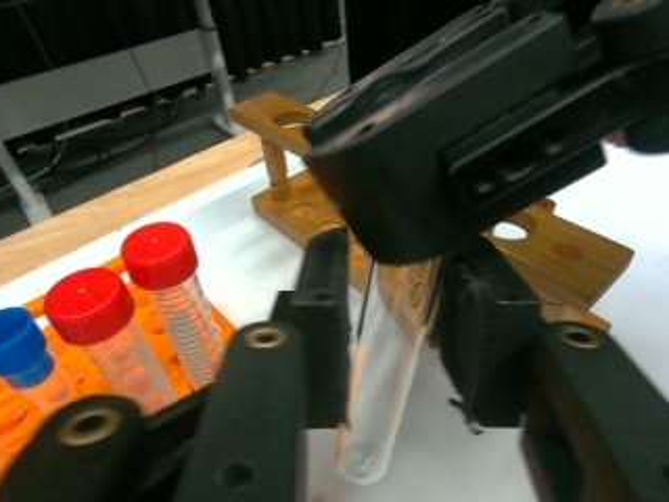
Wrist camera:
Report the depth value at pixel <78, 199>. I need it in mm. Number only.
1581

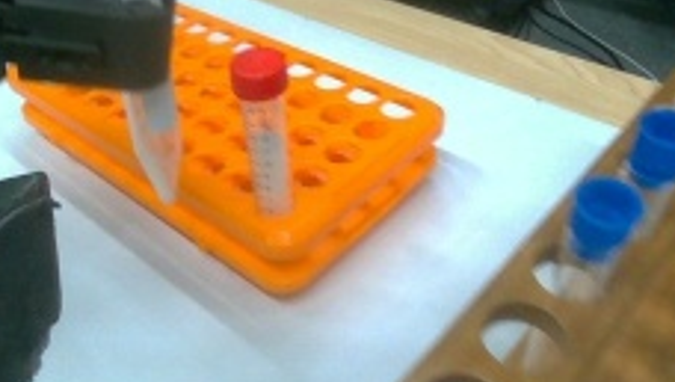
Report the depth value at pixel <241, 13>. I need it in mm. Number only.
523

